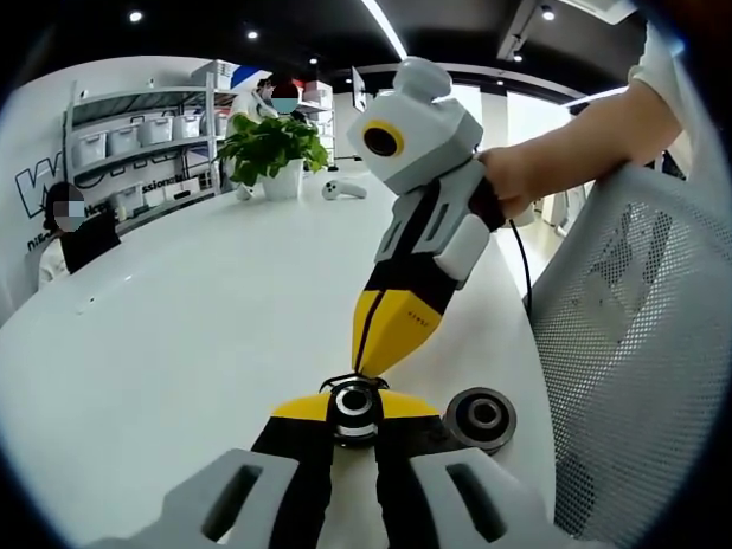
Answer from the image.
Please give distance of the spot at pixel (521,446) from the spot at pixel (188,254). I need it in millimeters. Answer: 507 mm
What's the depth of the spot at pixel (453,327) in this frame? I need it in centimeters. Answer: 20.0 cm
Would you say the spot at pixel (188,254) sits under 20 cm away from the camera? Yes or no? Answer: No
